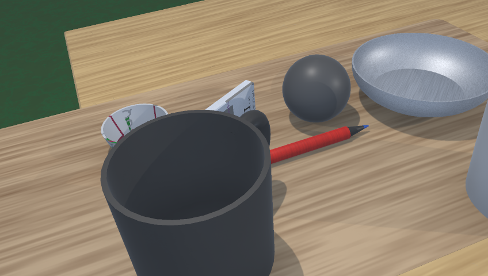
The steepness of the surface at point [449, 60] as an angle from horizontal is 48°.
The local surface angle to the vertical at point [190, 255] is 0°.
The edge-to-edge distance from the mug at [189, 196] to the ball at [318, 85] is 5.6 cm.
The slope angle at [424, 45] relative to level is 68°.
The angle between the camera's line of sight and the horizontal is 39°.
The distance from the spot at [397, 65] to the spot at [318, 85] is 12.8 cm.
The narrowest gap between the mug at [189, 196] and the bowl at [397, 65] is 10.5 cm.
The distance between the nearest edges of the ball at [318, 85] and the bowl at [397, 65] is 0.8 cm.
